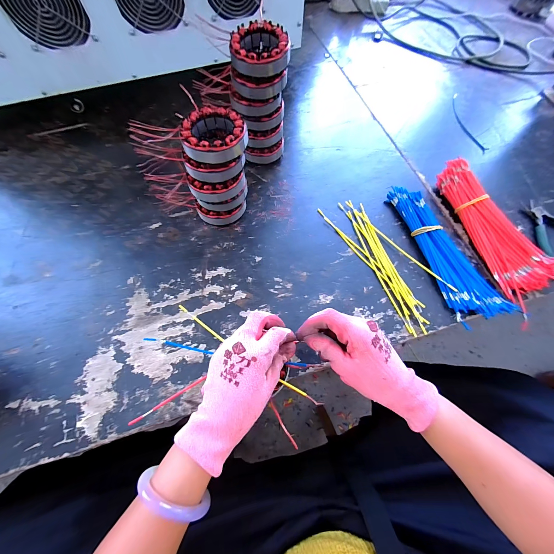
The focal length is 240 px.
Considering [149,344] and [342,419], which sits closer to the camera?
[149,344]

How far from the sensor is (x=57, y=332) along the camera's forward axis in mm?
354

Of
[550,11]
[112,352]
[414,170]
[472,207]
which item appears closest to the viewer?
[112,352]

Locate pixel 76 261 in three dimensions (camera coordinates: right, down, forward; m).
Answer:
(-0.334, -0.025, 0.404)

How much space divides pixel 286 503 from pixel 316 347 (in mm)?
249

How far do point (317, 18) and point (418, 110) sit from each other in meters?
0.494

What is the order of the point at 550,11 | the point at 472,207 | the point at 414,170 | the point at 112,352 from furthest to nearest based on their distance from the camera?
the point at 550,11, the point at 414,170, the point at 472,207, the point at 112,352

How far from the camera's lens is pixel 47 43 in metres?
0.436

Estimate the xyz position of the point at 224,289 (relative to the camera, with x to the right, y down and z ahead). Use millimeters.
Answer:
(-83, 20, 386)

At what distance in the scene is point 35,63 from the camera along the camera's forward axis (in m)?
0.452

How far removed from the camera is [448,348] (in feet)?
2.883

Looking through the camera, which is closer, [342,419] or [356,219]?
[356,219]

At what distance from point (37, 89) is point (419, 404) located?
0.829 m

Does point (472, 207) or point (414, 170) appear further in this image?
point (414, 170)

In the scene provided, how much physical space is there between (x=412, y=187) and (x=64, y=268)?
62.8cm

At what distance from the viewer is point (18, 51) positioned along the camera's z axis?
43.3cm

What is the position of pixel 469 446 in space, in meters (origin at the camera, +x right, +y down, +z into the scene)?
(0.185, 0.163, 0.233)

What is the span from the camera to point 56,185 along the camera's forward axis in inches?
18.72

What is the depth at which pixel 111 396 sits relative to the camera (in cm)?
31.8

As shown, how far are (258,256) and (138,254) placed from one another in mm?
205

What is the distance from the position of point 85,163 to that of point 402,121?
2.268ft

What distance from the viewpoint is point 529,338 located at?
87.9cm

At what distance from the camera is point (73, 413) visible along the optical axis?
0.309 m
